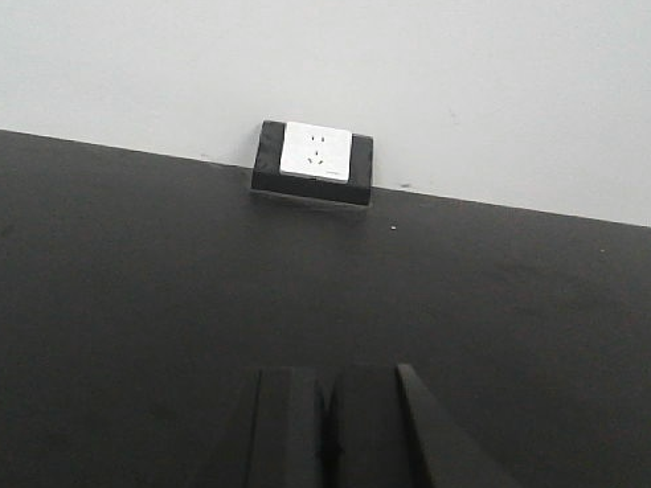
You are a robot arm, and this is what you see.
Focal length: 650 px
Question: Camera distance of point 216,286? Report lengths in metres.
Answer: 0.555 metres.

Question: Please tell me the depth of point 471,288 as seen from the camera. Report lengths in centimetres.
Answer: Estimated at 63.5 centimetres.

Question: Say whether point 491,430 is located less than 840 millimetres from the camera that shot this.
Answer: yes

